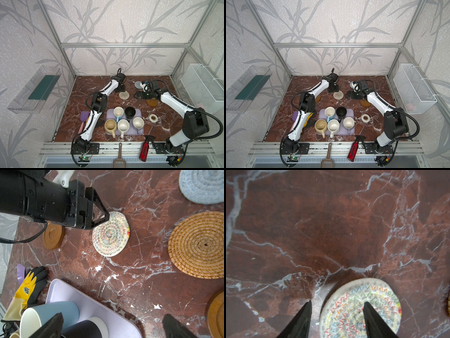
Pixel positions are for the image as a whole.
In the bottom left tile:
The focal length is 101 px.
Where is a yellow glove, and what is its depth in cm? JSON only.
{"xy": [26, 291], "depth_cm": 39.0}
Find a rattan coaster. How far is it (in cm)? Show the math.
Position in the image: (209, 244)
Opposite edges: (210, 211), (210, 278)
Size in the image = 278 - 211 = 67 px
True size ≈ 10.6 cm
Depth = focal length * true size / size in the image = 101 * 10.6 / 67 = 16.0 cm
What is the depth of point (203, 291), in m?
0.169
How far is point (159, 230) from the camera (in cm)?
20.9
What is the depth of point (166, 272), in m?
0.196
